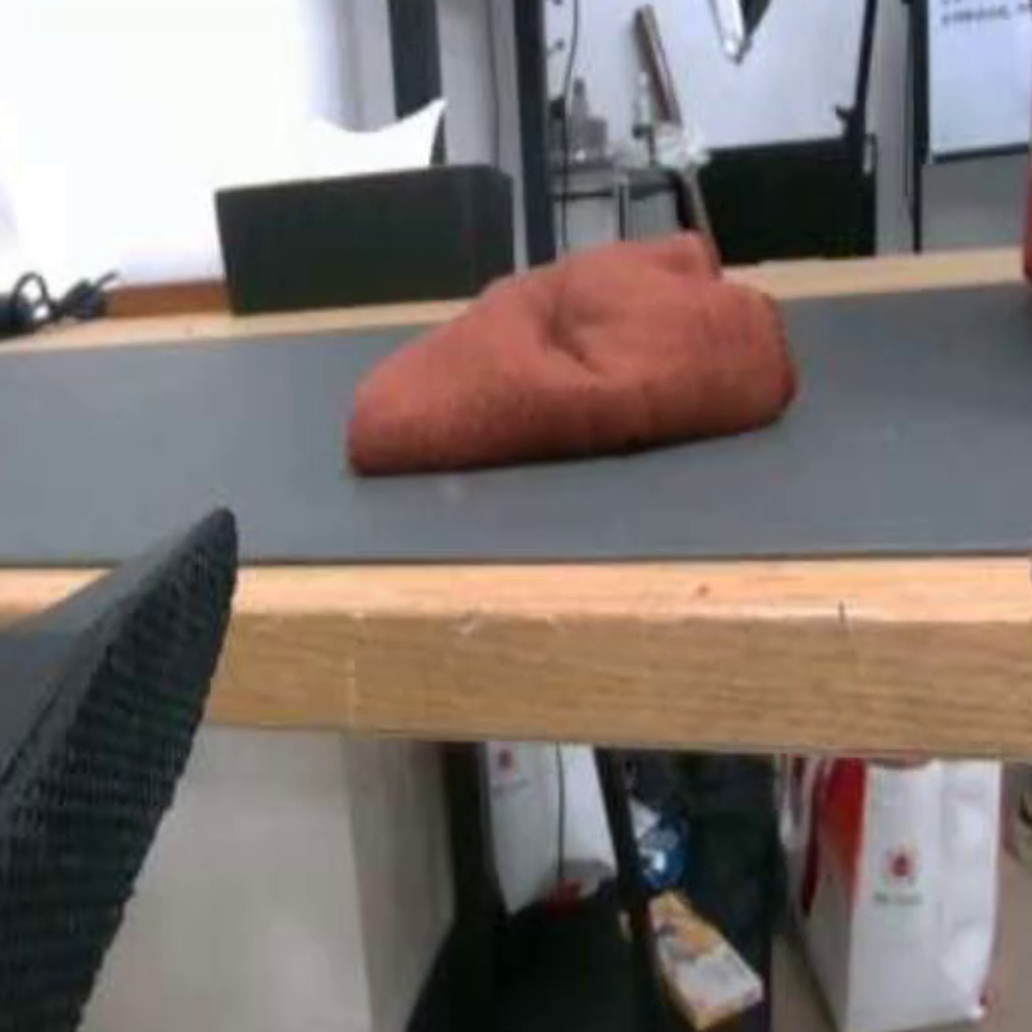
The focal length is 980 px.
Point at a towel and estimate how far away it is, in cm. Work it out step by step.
Position in the image: (578, 359)
Opposite edges: (548, 265), (579, 457)
Apparent span = sqrt((579 - 548)**2 + (457 - 265)**2) = 194 px
Actual span ~ 6.6 cm
Distance = focal length * actual span / apparent span = 980 * 6.6 / 194 = 33.3 cm
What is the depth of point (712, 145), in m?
2.766
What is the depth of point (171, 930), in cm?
110.3
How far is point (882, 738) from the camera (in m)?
0.191
